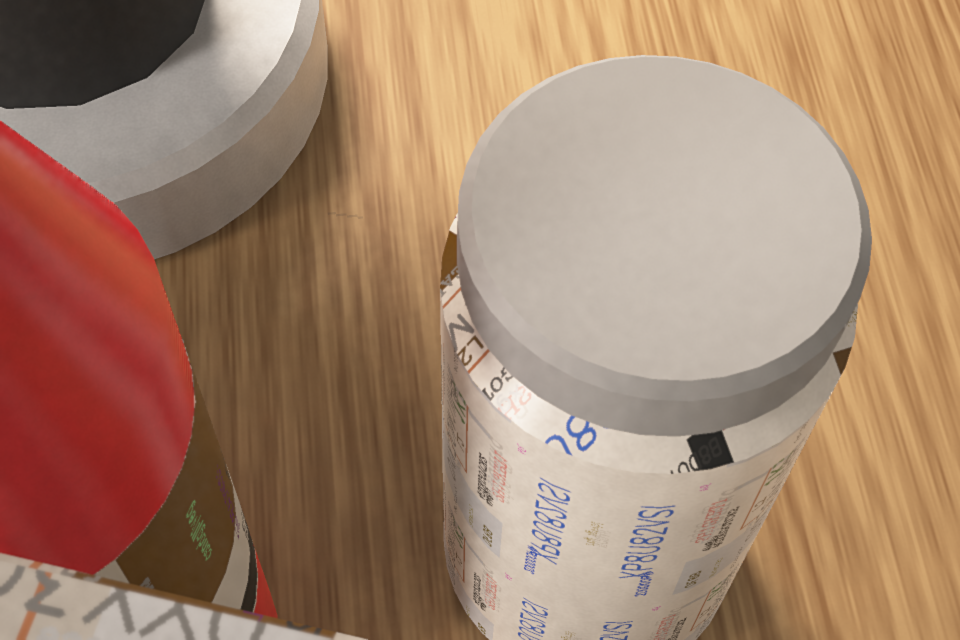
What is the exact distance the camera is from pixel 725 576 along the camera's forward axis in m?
0.258

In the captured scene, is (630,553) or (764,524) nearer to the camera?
(630,553)

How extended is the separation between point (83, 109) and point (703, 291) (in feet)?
0.627

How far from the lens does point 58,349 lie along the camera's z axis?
0.526 feet

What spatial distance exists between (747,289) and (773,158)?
0.89 inches

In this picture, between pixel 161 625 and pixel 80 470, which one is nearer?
pixel 161 625

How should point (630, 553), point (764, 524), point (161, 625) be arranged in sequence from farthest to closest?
point (764, 524)
point (630, 553)
point (161, 625)

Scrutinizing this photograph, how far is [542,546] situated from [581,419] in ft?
0.141

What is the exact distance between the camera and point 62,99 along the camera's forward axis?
325 millimetres

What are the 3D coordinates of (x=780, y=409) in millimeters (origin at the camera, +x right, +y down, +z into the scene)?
(43, 13, 199)

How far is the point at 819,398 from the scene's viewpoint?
20.3cm

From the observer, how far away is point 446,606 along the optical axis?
305mm

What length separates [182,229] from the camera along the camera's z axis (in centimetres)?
33.9

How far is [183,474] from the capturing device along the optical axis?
198 mm

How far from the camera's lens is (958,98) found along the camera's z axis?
37.8cm

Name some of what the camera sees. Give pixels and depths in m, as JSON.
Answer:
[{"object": "jar", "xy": [636, 342], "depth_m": 0.185}]

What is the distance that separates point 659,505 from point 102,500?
81 mm

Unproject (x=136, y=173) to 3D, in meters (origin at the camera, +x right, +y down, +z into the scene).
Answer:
(-0.079, -0.034, 0.319)
